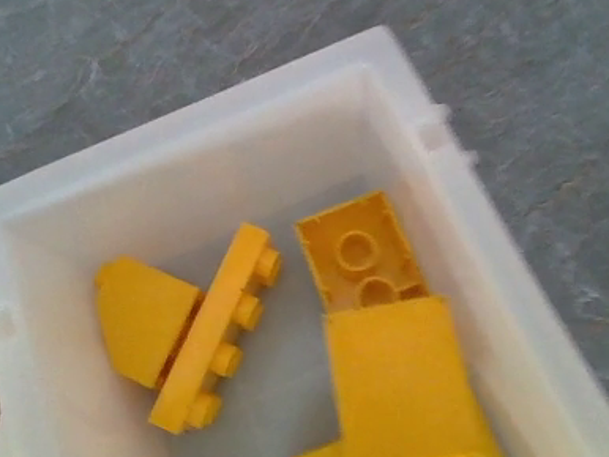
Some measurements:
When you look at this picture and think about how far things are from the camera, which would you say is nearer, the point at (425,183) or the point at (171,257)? The point at (425,183).
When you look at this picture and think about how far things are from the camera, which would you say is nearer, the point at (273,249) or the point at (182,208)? The point at (182,208).
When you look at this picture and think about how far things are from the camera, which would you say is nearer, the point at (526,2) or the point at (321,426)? The point at (321,426).
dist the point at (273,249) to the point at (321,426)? 62 millimetres.
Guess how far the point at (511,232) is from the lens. 220 millimetres.
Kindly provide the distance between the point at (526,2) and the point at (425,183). 139 millimetres.
